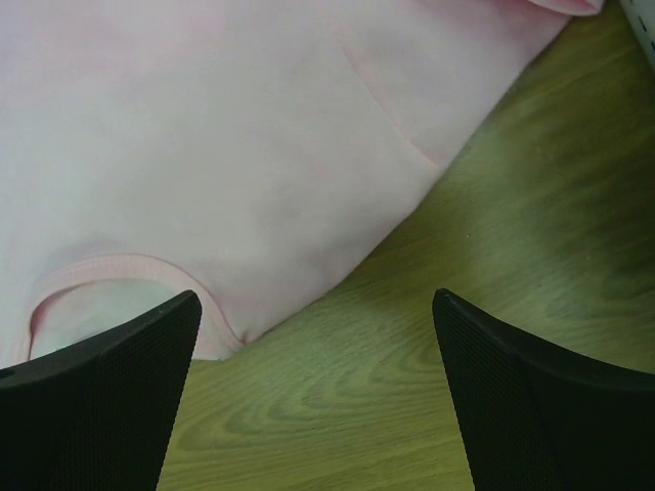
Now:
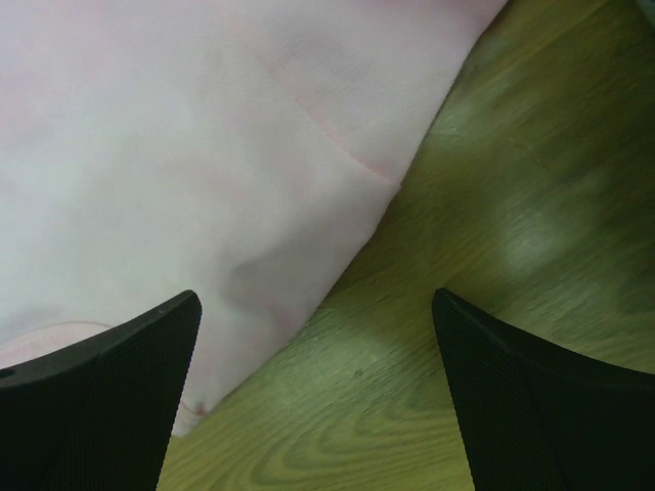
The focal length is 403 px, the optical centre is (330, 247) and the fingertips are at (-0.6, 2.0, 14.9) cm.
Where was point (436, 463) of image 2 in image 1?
[435, 412]
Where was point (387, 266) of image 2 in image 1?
[421, 238]
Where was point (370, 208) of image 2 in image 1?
[418, 186]
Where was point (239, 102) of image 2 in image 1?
[323, 86]
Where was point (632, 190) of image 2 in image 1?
[624, 202]
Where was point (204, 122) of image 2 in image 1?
[288, 98]
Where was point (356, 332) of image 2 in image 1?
[386, 292]
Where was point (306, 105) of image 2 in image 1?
[379, 97]
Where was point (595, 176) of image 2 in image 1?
[598, 186]
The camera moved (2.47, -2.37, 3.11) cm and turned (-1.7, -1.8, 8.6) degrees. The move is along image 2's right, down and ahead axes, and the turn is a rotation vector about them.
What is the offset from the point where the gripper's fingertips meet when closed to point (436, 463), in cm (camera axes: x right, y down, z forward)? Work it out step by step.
Match in image 1: (435, 412)
Lens distortion: small
With the camera's turn undone = (435, 412) rotated by (1.7, 1.8, -8.6) degrees = (470, 381)
Shift in y = 381 - 463 = -82 px
Pixels from centre = 381 - 247 = 134 px
Depth = (focal length × move down - pixels from centre × move ahead) / shift = (403 × (-2.37) - 134 × 3.11) / (-82) = (-955.11 - 416.74) / (-82) = -1371.85 / (-82) = 16.7 cm
Right of the camera ≈ 4.5 cm
Down from the camera ≈ 9.1 cm
From the fingertips = (right, down, depth) - fingertips = (4.5, 9.1, 16.7) - (-0.6, 2.0, 14.9) = (5.1, 7.1, 1.8) cm
Between the fingers? no
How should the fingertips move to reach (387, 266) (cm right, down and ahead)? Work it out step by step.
Match in image 1: (421, 238)
Lens distortion: small
With the camera's turn undone = (421, 238) rotated by (1.7, 1.8, -8.6) degrees = (431, 211)
Shift in y = 211 - 266 = -55 px
Pixels from centre = 211 - 247 = -36 px
Depth = (focal length × move down - pixels from centre × move ahead) / shift = (403 × (-2.37) - (-36) × 3.11) / (-55) = (-955.11 - (-111.96)) / (-55) = -843.15 / (-55) = 15.3 cm
Right of the camera = (x - centre x) × depth / focal length = (387 - 330) × 15.3 / 403 = 2.2 cm
Down from the camera = (y - centre y) × depth / focal length = (266 - 247) × 15.3 / 403 = 0.7 cm
From the fingertips = (right, down, depth) - fingertips = (2.2, 0.7, 15.3) - (-0.6, 2.0, 14.9) = (2.8, -1.3, 0.4) cm
Between the fingers? maybe
